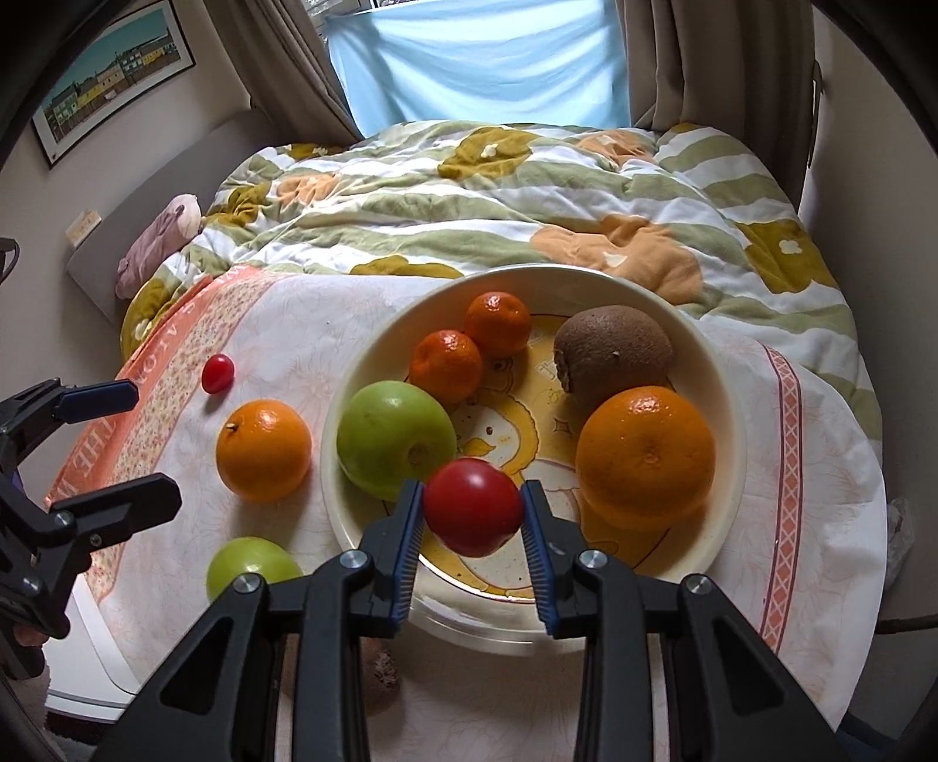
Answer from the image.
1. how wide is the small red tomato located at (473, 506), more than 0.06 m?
no
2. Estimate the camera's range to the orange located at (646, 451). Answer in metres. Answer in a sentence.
Its depth is about 0.115 m.
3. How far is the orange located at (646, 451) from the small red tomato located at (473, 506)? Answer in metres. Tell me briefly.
roughly 0.063 m
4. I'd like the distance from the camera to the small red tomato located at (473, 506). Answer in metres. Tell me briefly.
Estimated at 0.103 m.
